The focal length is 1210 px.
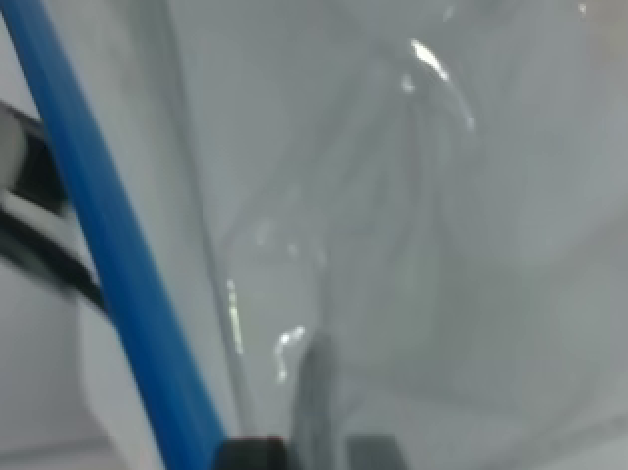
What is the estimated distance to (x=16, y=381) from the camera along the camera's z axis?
94.6cm

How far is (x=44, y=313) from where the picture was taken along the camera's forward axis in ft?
3.024

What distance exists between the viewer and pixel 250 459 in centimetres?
10.9

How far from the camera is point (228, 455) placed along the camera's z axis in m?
0.110

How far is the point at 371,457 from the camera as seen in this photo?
0.371 feet

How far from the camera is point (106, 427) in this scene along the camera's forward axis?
2.698 feet

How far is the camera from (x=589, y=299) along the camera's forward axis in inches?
12.54

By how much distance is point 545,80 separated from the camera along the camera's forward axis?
32.7cm

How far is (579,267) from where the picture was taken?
1.052ft
